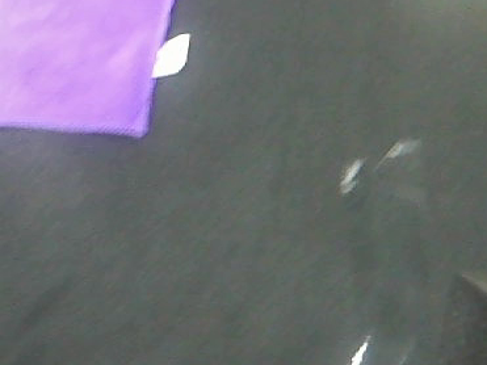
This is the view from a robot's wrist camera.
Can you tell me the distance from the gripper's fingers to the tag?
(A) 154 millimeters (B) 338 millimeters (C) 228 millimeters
(B)
